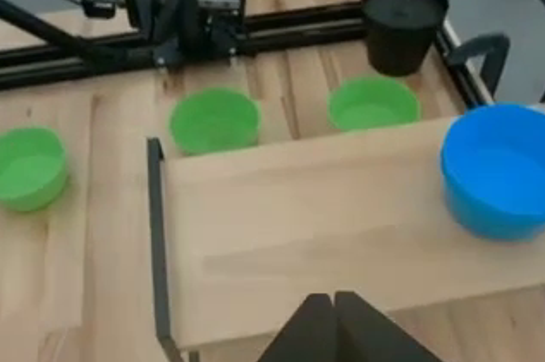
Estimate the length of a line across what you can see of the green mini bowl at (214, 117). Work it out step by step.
Physical span ≈ 11.6 cm
Edges: (170, 127), (258, 113)
Span in pixels = √((258 − 170)² + (127 − 113)²) = 89 px
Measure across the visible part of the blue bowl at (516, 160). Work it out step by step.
Physical span ≈ 12.0 cm
Edges: (516, 105), (516, 239)
Span in pixels = 239 − 105 = 134 px
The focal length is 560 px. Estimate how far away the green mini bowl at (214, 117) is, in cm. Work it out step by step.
Distance = focal length × physical span / span in pixels = 560 × 11.6 / 89 = 73.0 cm
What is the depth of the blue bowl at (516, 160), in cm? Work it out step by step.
Distance = focal length × physical span / span in pixels = 560 × 12.0 / 134 = 50.1 cm
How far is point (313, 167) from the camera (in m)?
0.540
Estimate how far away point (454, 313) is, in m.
0.600
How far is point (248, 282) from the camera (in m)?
0.466
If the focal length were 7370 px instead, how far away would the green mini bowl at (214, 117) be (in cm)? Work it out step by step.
Distance = focal length × physical span / span in pixels = 7370 × 11.6 / 89 = 960.6 cm
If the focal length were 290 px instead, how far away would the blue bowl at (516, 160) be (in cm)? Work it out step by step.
Distance = focal length × physical span / span in pixels = 290 × 12.0 / 134 = 26.0 cm
